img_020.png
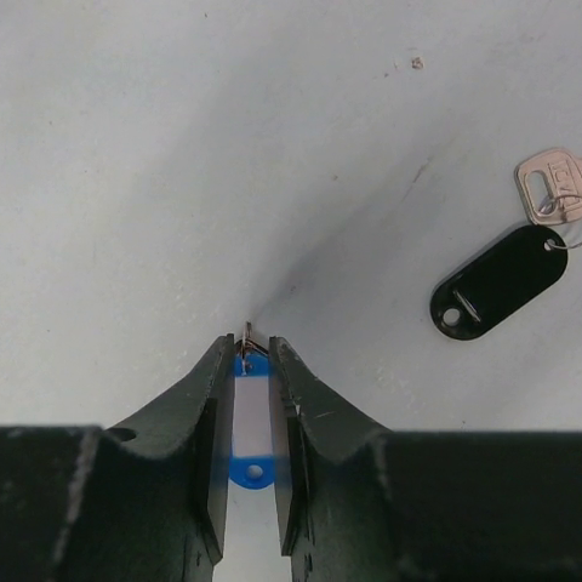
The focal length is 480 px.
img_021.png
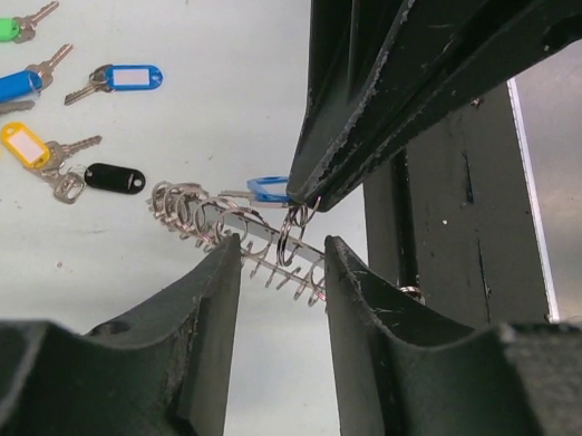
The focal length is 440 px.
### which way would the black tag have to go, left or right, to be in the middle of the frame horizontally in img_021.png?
right

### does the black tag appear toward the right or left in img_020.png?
right

